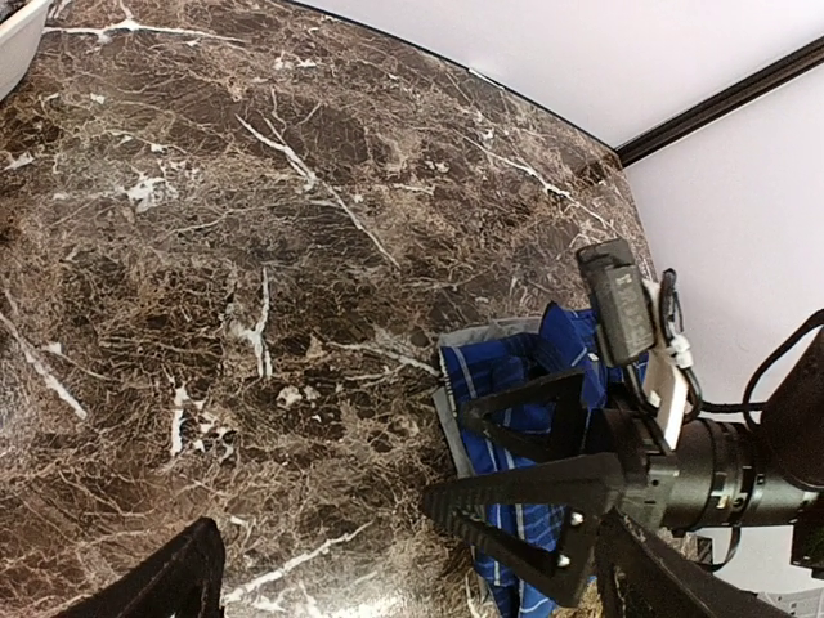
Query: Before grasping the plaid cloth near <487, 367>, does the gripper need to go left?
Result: No.
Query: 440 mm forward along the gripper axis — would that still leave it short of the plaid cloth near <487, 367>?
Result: No.
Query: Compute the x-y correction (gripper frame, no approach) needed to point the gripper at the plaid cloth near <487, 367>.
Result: Right 54 mm and down 65 mm.
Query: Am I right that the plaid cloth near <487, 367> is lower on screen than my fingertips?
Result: No.
